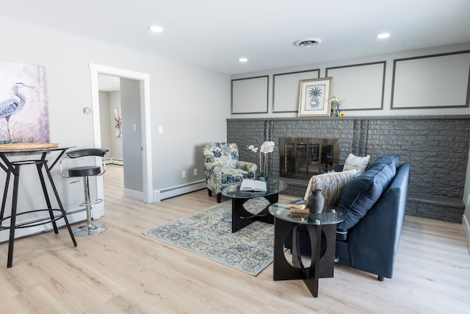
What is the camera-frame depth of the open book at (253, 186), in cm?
303.3
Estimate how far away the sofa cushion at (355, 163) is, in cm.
343.6
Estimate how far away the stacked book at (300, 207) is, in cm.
192.6
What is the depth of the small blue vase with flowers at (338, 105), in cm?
430.5
